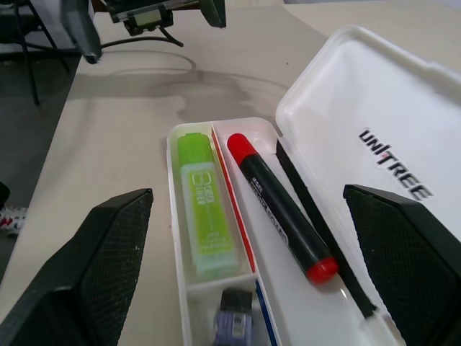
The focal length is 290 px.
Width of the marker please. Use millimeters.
18
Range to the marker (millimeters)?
176
